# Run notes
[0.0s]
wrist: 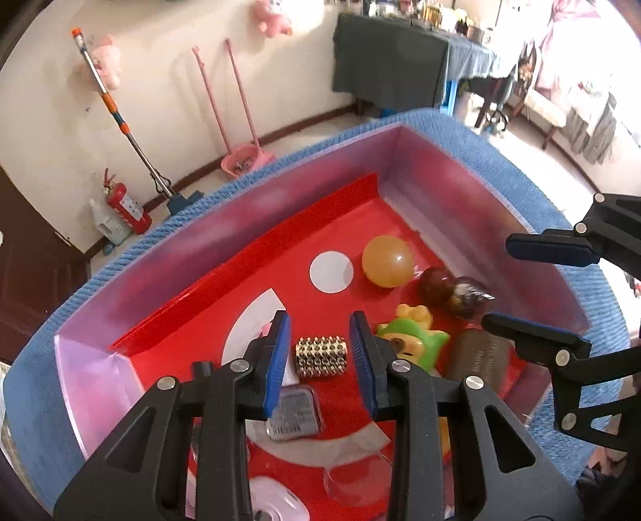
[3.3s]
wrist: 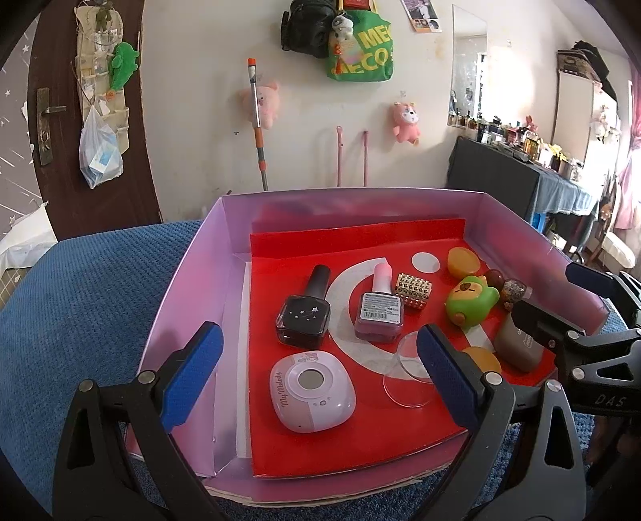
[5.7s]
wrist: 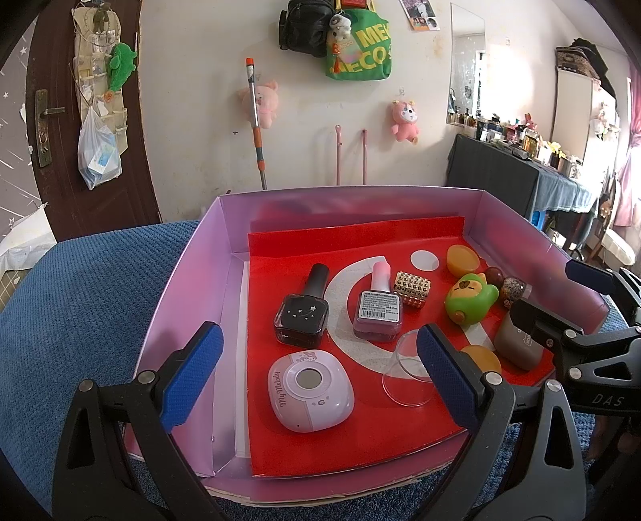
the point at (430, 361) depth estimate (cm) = 9
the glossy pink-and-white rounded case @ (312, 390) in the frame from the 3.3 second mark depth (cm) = 11
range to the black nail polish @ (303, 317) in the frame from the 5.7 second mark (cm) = 16
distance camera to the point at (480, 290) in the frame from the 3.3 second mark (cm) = 16
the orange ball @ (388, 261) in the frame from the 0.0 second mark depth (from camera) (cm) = 16
